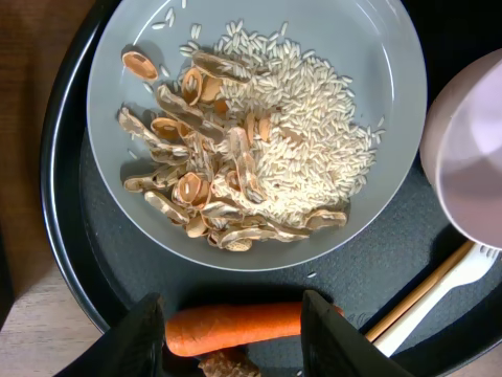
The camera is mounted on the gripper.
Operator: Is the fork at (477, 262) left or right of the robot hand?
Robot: Right, that's it.
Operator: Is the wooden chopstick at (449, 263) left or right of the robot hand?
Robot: Right, that's it.
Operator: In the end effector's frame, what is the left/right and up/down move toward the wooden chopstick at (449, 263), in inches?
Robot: Shift 6.3 inches right and 3.4 inches down.
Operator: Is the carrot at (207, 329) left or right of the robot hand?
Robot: Left, that's it.
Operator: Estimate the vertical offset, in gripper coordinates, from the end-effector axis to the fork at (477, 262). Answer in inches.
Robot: It's 3.1 inches down.
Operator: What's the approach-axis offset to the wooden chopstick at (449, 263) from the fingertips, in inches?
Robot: About 5.1 inches.
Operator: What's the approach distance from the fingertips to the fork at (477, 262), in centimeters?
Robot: About 11.9 centimeters along the axis.
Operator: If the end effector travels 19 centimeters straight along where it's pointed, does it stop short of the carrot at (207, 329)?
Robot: nope
